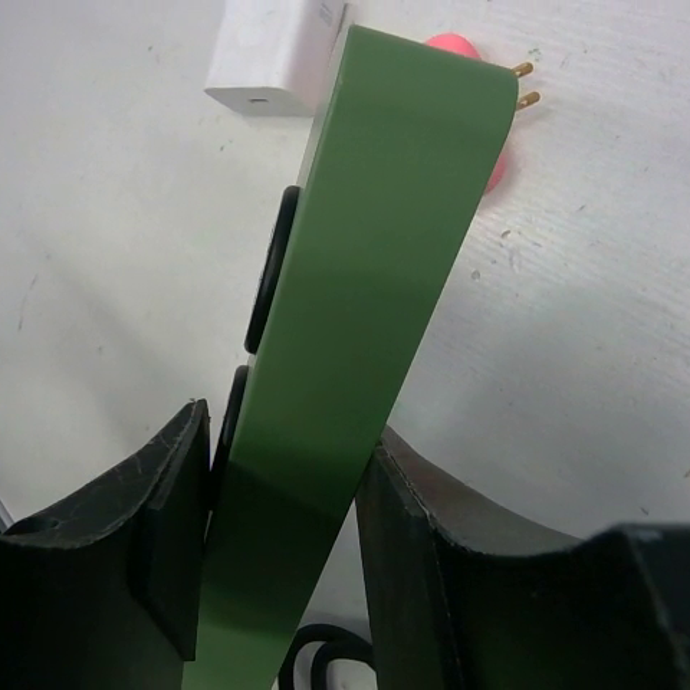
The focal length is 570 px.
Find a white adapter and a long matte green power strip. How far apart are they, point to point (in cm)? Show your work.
White adapter: at (269, 65), depth ≈ 24.8 cm
Long matte green power strip: at (419, 115), depth ≈ 8.9 cm
Gap across the image ≈ 9.5 cm
Depth gap = 24.8 - 8.9 = 15.9 cm
Total distance = √(gap across the image² + depth gap²) = √(9.5² + 15.9²) = 18.5 cm
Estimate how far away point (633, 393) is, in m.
0.187
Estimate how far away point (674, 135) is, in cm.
18.5
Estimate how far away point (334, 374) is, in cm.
10.6
